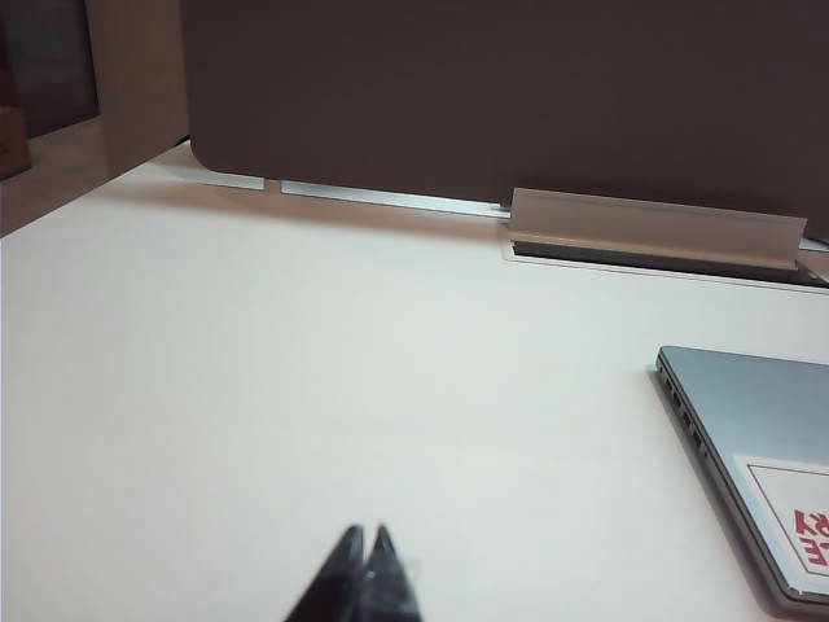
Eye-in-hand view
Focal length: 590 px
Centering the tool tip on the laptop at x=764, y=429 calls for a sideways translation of 8.9 in right.
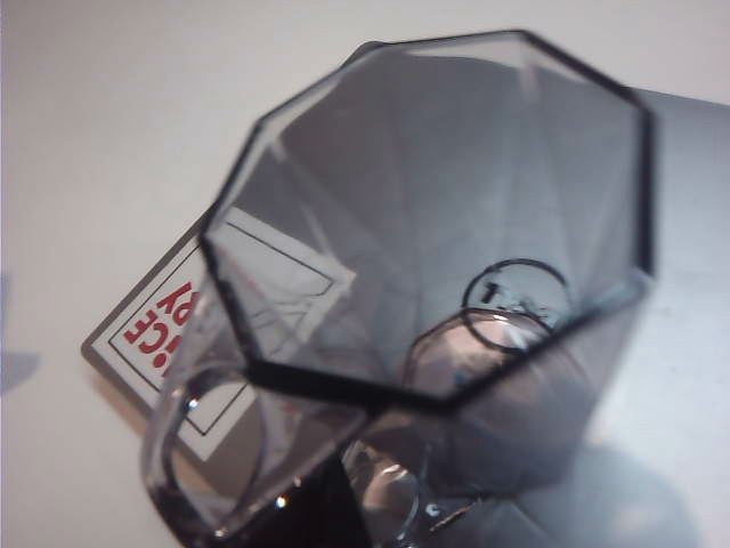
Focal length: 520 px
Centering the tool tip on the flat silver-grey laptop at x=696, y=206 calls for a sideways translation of 4.8 in right.
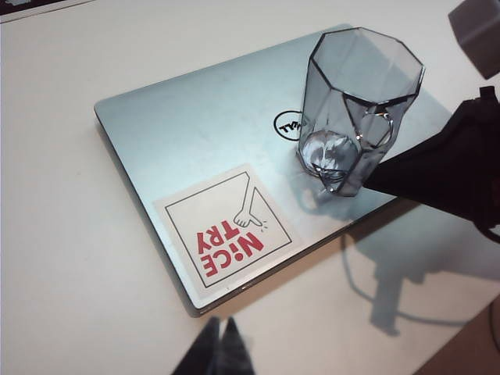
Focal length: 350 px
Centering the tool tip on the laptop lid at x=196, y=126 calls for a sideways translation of 2.0 in left.
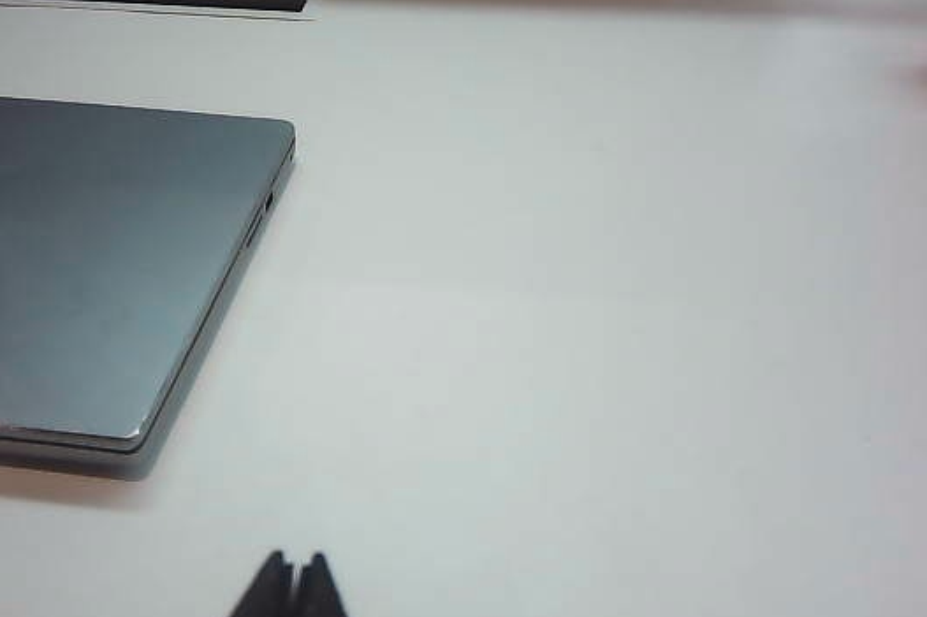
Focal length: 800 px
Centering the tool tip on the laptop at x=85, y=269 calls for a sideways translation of 4.3 in left.
